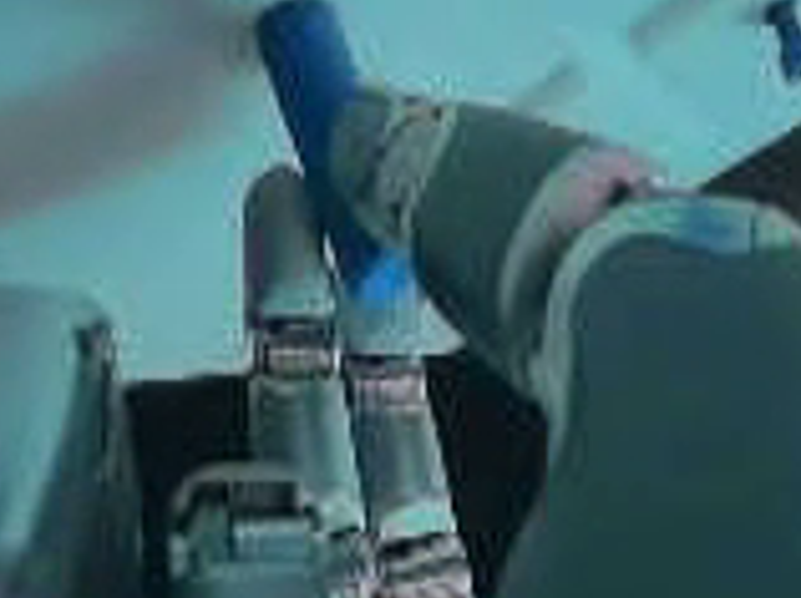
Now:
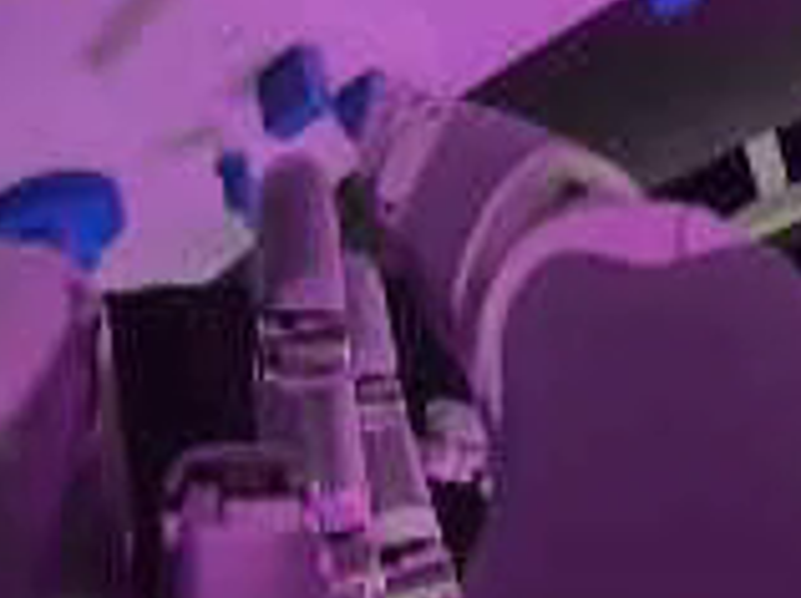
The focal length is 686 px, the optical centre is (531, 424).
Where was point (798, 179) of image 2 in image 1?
out of view
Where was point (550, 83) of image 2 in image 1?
[770, 172]
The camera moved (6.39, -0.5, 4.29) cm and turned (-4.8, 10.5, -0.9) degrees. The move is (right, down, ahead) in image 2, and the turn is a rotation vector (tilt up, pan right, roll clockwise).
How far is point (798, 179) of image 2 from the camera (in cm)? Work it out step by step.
Match in image 1: out of view, so can't triangulate
Estimated depth ≈ 157.9 cm
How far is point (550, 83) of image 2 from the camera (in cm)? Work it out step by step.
Match in image 1: (770, 172)
Lens distortion: too large to triangulate
Estimated depth ≈ 33.7 cm
